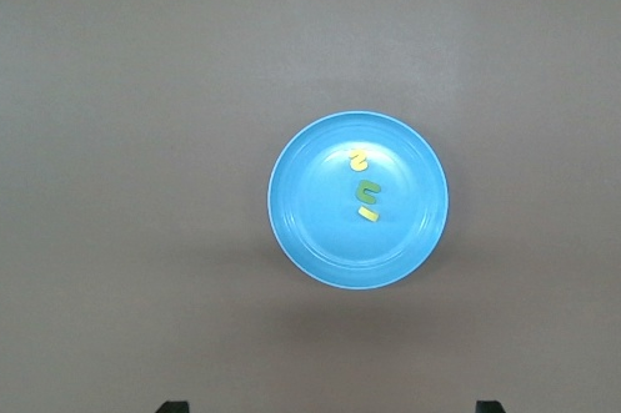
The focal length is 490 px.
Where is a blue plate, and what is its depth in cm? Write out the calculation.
Location: (356, 199)
Opposite edges: (294, 263), (420, 137)
Apparent size = √((420 - 294)² + (263 - 137)²) = 178 px
True size ≈ 19.6 cm
Distance = focal length · true size / apparent size = 490 · 19.6 / 178 = 54.0 cm
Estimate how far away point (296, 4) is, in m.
0.52
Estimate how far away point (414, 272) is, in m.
0.57
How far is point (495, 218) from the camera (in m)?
0.56
